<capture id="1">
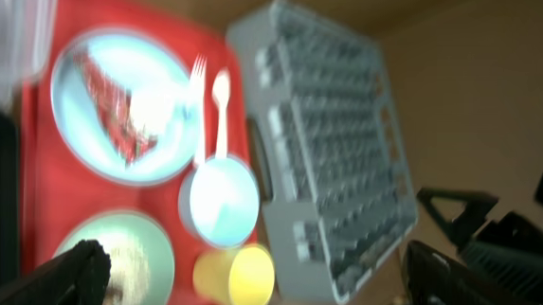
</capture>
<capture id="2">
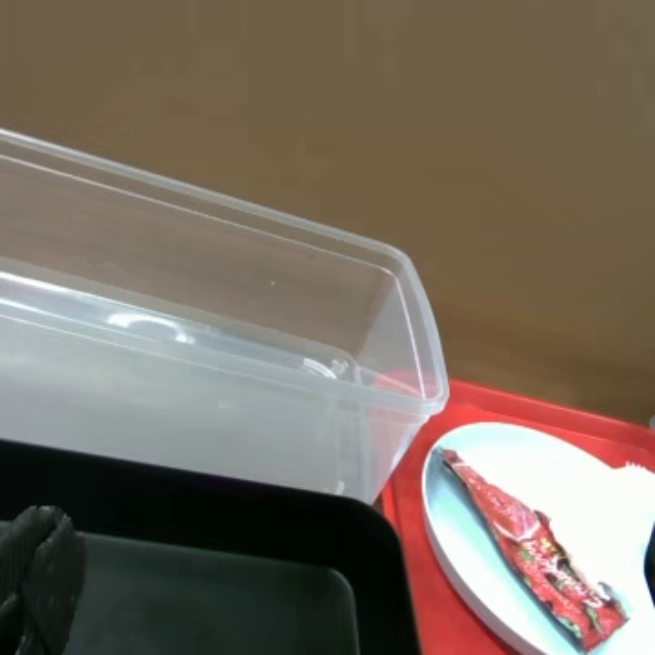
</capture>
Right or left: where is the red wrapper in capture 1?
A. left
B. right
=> A
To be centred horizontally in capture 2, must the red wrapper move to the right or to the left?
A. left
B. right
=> A
